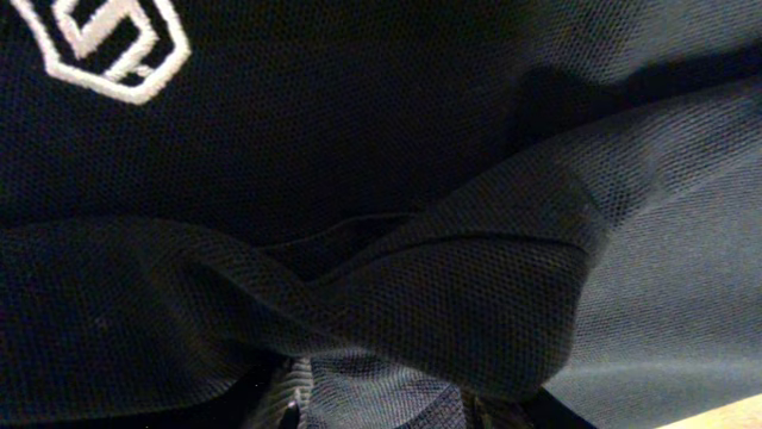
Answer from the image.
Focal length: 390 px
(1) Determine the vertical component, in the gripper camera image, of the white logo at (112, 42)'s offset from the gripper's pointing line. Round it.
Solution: 7 centimetres up
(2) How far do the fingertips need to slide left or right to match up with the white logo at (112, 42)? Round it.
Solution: 4 centimetres to the left
